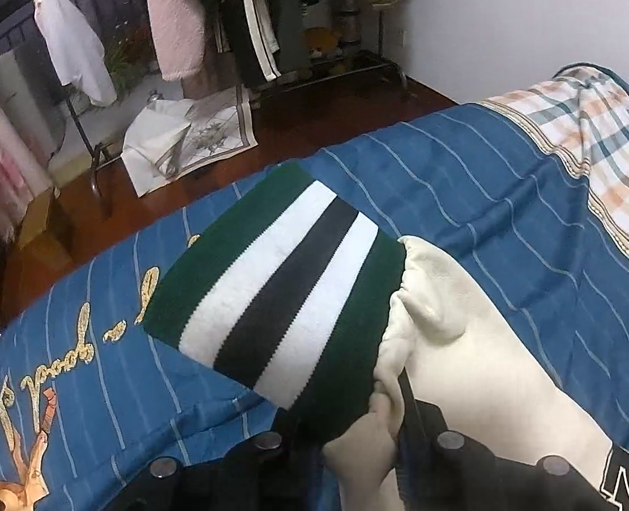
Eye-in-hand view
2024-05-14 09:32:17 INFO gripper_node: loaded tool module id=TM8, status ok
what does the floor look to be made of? It looks like dark reddish-brown wood.
how far the red-brown wooden floor at (71, 261) from the bed at (496, 193)
Use cm. A rough figure will do. Digits only. 135
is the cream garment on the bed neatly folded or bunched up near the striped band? It's bunched up near the striped band.
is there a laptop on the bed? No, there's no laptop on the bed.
Along the camera's optical axis, how much farther is the spot at (298, 0) than the bed at (496, 193)? Use cm. A rough figure will do. Digits only. 50
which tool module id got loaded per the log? The loaded tool module id is TM8.
Let me know the depth of the red-brown wooden floor at (71, 261). Use cm. A rough figure will do. Digits only. 108
Is the point at (351, 393) or the point at (168, 354) the nearer one? point at (351, 393)
